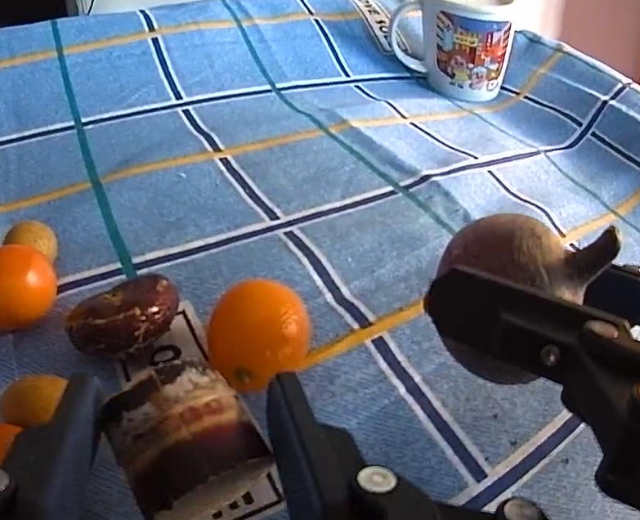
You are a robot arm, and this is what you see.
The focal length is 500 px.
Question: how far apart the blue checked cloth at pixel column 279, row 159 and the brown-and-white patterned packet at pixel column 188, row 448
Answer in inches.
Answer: 8.9 in

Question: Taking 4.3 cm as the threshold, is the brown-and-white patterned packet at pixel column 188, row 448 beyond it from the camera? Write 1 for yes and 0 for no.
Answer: 1

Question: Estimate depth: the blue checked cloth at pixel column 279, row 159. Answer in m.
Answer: 0.300 m

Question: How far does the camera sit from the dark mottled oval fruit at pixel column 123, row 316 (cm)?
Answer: 15.6 cm

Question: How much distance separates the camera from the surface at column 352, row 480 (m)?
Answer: 0.082 m

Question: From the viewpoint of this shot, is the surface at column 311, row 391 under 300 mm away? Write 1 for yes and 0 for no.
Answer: 1

